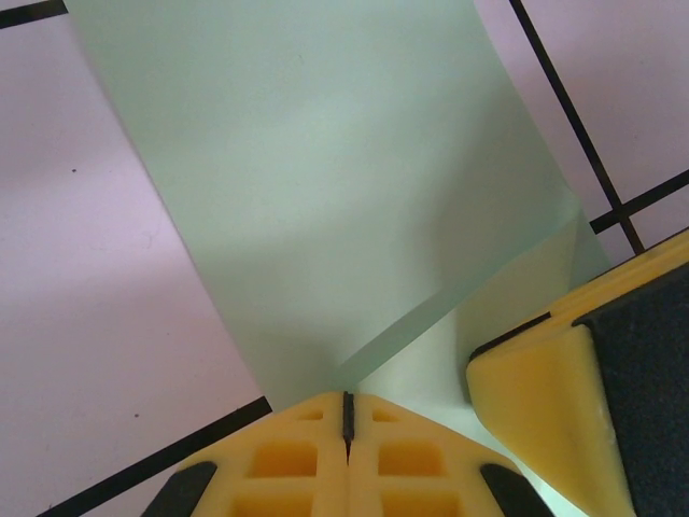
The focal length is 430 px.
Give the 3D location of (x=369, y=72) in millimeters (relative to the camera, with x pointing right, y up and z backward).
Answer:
(7, 49, -110)

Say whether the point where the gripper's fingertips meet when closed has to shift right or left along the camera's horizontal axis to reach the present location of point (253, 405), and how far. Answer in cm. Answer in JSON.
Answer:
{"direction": "left", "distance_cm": 2.1}

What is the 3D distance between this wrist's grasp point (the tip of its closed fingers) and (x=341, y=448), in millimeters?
26

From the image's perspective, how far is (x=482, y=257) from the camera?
0.110m

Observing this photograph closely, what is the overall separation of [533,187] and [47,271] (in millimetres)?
119

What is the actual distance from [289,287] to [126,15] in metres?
0.073

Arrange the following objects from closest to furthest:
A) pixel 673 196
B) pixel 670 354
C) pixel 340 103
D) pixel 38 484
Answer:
1. pixel 670 354
2. pixel 38 484
3. pixel 340 103
4. pixel 673 196

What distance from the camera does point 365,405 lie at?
8.4 centimetres

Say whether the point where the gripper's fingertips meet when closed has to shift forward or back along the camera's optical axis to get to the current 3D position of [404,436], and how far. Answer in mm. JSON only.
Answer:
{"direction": "back", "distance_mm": 23}

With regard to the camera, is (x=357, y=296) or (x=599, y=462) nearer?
(x=599, y=462)

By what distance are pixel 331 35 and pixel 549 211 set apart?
0.075 meters

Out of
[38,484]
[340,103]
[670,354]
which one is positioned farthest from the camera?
[340,103]

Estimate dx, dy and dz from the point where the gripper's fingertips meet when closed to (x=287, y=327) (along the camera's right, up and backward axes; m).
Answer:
(-0.014, 0.019, -0.003)

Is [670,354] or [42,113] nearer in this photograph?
[670,354]

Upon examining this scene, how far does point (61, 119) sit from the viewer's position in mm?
92

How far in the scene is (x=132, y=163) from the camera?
0.094m

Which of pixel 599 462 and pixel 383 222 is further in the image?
pixel 383 222

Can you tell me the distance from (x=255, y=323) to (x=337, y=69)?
0.066 metres

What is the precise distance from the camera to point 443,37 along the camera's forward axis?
0.116 meters

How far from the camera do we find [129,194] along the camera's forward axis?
0.093 meters

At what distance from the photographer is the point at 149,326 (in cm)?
9.0

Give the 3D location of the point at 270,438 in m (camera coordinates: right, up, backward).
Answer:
(-0.012, -0.030, -0.071)

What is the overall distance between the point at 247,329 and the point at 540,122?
98mm

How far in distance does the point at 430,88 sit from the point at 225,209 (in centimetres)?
6.3

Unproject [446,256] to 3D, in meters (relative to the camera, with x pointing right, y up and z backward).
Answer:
(0.026, 0.001, -0.107)

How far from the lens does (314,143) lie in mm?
104

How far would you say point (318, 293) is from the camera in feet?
0.325
